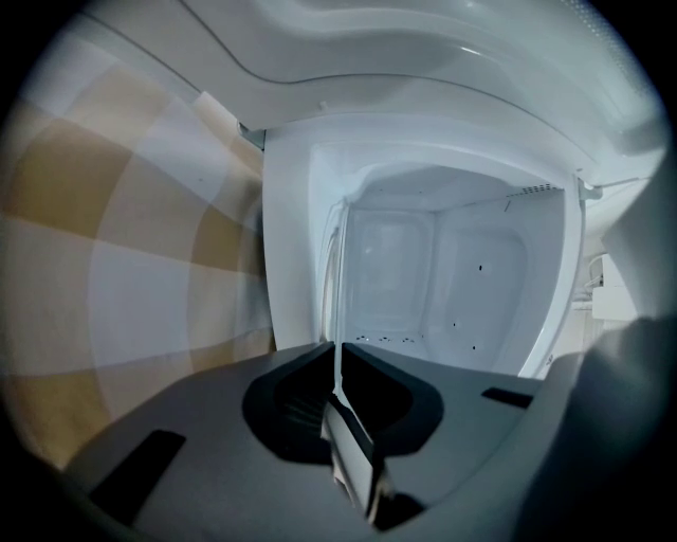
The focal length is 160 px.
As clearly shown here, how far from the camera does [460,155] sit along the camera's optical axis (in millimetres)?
66

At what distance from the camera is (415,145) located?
6.8 centimetres

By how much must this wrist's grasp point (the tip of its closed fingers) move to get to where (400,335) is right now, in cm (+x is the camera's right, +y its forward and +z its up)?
(12.9, 22.4, -9.8)

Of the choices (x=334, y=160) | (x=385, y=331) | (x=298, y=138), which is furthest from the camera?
(x=385, y=331)

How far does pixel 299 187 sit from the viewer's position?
0.251 ft

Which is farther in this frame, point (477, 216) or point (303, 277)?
point (477, 216)

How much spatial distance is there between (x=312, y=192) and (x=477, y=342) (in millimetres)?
262

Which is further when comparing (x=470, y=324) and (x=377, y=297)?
(x=377, y=297)

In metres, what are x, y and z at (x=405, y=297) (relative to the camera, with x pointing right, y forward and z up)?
(0.145, 0.335, -0.065)

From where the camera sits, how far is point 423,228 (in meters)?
0.304

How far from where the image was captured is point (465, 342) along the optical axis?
0.625 ft

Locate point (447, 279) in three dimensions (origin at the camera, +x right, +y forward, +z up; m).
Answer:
(0.197, 0.260, -0.021)

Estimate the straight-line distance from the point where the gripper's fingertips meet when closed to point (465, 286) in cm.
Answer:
21.3

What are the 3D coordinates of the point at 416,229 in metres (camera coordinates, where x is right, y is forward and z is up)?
(0.158, 0.307, 0.082)

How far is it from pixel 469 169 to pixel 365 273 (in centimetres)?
27.4

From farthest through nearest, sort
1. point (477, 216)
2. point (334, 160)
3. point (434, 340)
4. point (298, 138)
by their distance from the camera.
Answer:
point (434, 340), point (477, 216), point (334, 160), point (298, 138)

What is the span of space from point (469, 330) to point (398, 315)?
0.165 metres

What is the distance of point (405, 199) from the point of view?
0.816ft

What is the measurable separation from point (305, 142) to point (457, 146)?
0.081 m

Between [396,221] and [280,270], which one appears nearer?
[280,270]

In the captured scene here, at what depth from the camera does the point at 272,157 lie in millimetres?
73

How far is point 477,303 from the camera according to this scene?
0.589ft

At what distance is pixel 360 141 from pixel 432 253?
0.303 m

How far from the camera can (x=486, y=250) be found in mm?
166

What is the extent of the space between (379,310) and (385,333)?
0.185 feet

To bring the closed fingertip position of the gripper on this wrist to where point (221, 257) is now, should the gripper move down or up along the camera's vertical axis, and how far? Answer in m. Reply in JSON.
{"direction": "up", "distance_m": 0.060}

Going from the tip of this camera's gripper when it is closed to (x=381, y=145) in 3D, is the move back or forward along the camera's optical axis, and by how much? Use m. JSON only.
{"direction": "back", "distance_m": 0.038}
